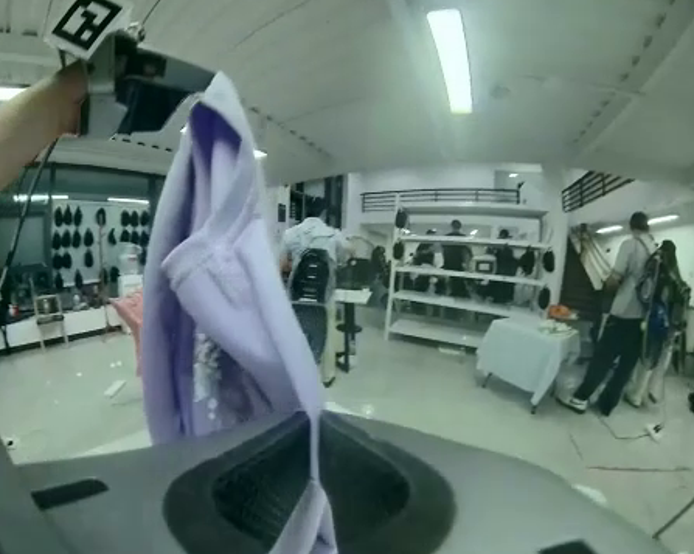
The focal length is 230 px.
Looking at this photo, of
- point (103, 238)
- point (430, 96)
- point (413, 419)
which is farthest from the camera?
point (103, 238)

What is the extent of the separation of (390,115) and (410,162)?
1331 mm

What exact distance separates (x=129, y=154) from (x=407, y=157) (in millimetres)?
4403

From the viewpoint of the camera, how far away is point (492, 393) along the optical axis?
1.877 meters

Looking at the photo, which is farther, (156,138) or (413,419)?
(156,138)

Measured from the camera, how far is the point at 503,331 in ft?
6.081

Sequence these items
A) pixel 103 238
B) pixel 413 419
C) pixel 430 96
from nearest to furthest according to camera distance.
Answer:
1. pixel 413 419
2. pixel 430 96
3. pixel 103 238

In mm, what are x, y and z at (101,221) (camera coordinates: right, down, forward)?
(-3696, -973, 2426)

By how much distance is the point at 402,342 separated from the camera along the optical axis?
3.166 metres

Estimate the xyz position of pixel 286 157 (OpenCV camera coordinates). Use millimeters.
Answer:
(-972, -2038, 3671)

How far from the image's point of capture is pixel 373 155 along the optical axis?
3.646m

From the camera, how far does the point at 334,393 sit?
1853 millimetres

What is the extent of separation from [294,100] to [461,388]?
11.218ft

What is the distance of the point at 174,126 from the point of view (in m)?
2.332

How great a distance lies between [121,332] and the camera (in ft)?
7.859

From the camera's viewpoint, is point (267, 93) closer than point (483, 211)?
Yes

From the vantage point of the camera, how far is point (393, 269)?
124.56 inches

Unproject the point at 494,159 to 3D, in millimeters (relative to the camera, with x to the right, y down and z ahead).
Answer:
(2331, -1857, 3267)

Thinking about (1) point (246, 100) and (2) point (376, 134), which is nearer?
(1) point (246, 100)

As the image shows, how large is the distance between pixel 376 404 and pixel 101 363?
9.208 ft

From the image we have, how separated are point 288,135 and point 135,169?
2.628 metres

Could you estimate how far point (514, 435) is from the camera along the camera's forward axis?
130.8 cm

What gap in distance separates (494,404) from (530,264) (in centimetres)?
161.4
